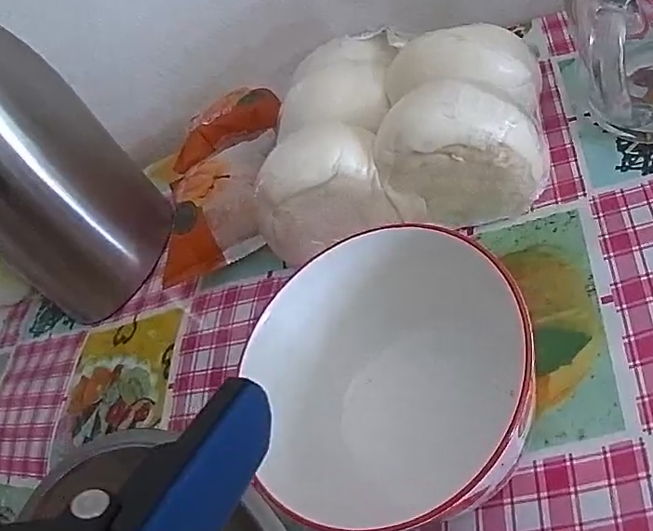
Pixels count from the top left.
Estimate how far from the lens the spot at pixel (29, 302) is.
[1] 50.8 centimetres [2] 147.9 centimetres [3] 86.7 centimetres
[1]
Distance from the spot at pixel (509, 492) to the spot at pixel (543, 292)?
[1] 8.9 centimetres [2] 14.1 centimetres
[1]
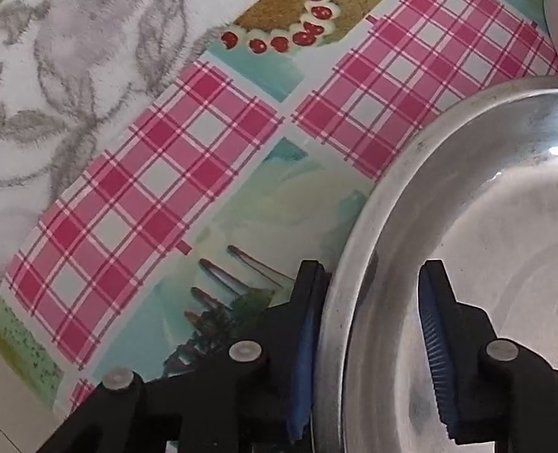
Estimate how far from the lens the spot at pixel (544, 255) is.
[1] 13.9 centimetres [2] 8.9 centimetres
[1]
Distance from the spot at pixel (383, 33) to the spot at pixel (214, 118)?
[1] 4.1 centimetres [2] 8.2 centimetres
[2]
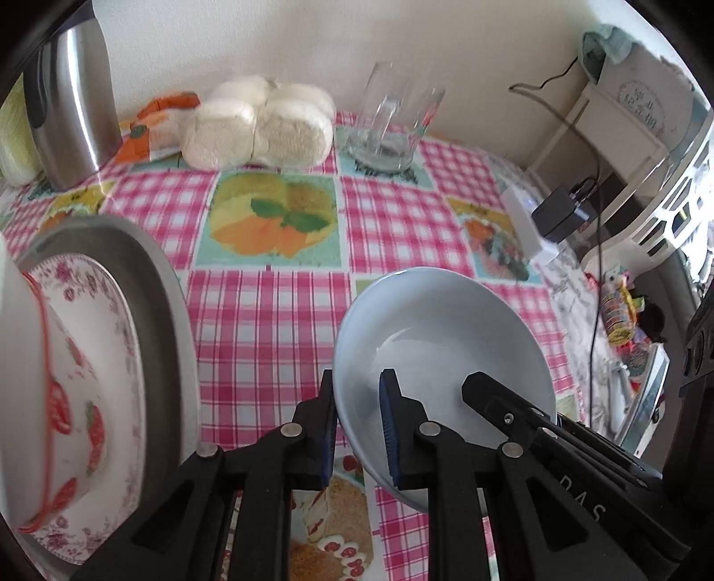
Estimate how far from the lens the spot at pixel (300, 356) is.
[1] 17.0 centimetres [2] 11.0 centimetres
[1]
Distance from the spot at pixel (402, 372) to the spot at pixel (292, 179)?
[1] 20.4 centimetres [2] 14.1 centimetres
[1]
